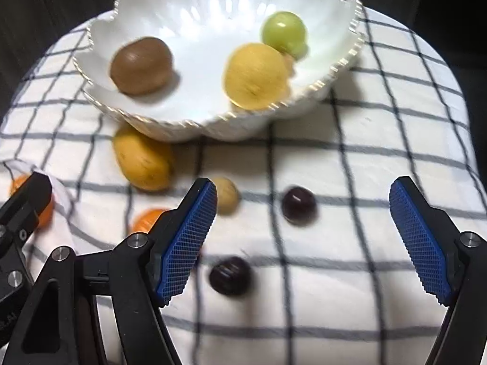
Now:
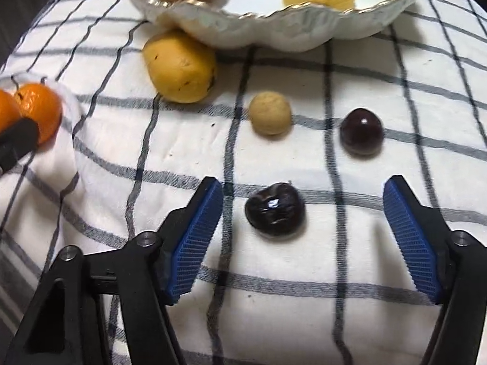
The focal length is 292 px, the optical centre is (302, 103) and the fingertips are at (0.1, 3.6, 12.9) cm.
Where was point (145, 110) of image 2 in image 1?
[122, 194]
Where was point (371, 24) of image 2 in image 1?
[298, 109]
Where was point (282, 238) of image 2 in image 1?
[238, 295]
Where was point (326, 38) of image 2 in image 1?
[262, 127]
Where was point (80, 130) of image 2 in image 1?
[72, 216]
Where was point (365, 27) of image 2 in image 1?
[294, 112]
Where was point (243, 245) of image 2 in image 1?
[209, 302]
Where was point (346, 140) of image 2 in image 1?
[286, 213]
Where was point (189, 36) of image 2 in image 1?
[146, 136]
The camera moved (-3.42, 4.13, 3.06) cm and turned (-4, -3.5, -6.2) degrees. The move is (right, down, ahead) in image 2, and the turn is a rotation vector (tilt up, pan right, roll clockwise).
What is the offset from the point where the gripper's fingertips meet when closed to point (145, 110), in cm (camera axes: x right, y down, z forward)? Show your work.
Match in image 1: (122, 194)
Lens distortion: too large to triangulate
Depth by eye ≈ 18.6 cm
Right of the camera ≈ -11.1 cm
Down from the camera ≈ 0.5 cm
Offset = (right, down, depth) - fingertips = (-11.1, 0.5, 18.6) - (0.1, 3.6, 12.9) = (-11.2, -3.1, 5.7) cm
If I closed now, would that point be between the fingertips? no
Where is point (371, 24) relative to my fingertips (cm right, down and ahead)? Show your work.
Match in image 1: (298, 109)
Lens distortion: small
Without the rotation = (298, 109) rotated by (4, 3.5, 6.2) degrees = (316, 89)
Shift in y = 89 - 24 = 65 px
Pixels from centre = 89 - 103 = -14 px
Depth = (focal length * move down - pixels from centre * move ahead) / shift = (292 * 4.13 - (-14) * 3.06) / 65 = (1205.96 - (-42.84)) / 65 = 1248.8 / 65 = 19.2 cm
Right of the camera ≈ 4.7 cm
Down from the camera ≈ -5.4 cm
Offset = (right, down, depth) - fingertips = (4.7, -5.4, 19.2) - (0.1, 3.6, 12.9) = (4.6, -9.0, 6.3) cm
If I closed now, would that point be between the fingertips? no
